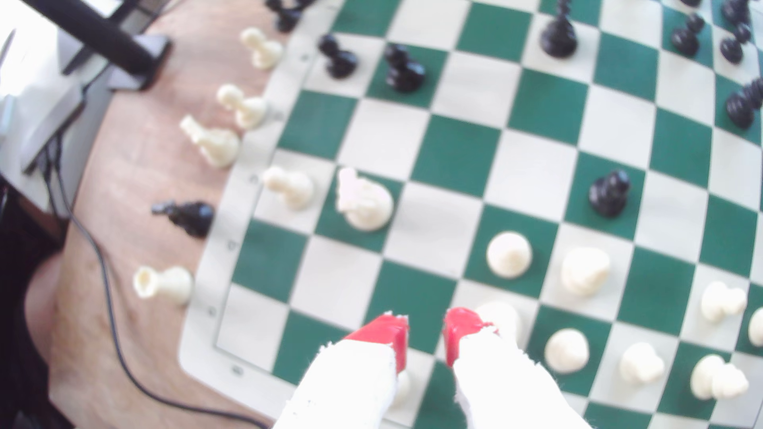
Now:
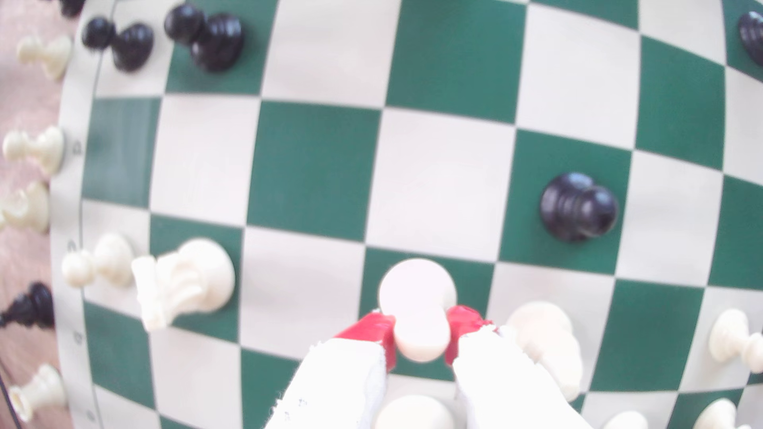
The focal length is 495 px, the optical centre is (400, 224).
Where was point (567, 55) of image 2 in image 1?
[610, 111]
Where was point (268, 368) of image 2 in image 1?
[401, 275]
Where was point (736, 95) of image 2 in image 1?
[719, 145]
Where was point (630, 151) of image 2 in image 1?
[645, 171]
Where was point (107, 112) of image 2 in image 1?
[310, 99]
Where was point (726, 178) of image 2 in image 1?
[710, 195]
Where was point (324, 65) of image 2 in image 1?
[472, 97]
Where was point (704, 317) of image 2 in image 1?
[696, 286]
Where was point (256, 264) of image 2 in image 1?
[410, 204]
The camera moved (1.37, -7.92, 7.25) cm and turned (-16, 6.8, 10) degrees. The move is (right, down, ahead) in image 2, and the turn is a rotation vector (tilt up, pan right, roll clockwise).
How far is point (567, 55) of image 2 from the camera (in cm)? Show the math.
In image 1: (610, 111)
Lens distortion: too large to triangulate
Estimated depth ≈ 12.5 cm
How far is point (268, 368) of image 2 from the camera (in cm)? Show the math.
In image 1: (401, 275)
Lens distortion: too large to triangulate
Estimated depth ≈ 14.3 cm
